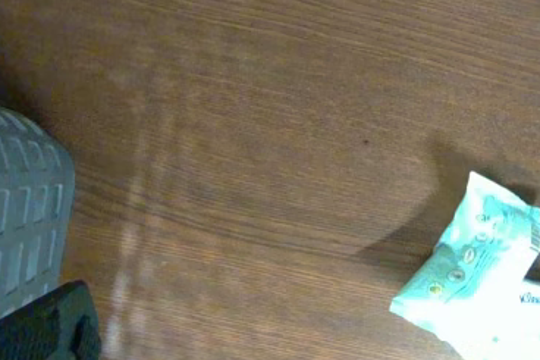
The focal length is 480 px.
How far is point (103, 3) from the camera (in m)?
0.37
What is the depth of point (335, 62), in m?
0.38
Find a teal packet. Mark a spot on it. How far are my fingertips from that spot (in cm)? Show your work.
Where the fingertips would meet: pixel (330, 305), depth ≈ 9.5 cm
Teal packet: pixel (458, 296), depth ≈ 33.6 cm
Ahead = object depth - fingertip depth = 33.6 - 9.5 = 24.1 cm
Right of the fingertips ≈ 8.8 cm
Down from the fingertips ≈ 7.9 cm
Straight-line distance = √(ahead² + right² + down²) = √(24.1² + 8.8² + 7.9²) = 26.8 cm
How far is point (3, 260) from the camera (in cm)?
26.7
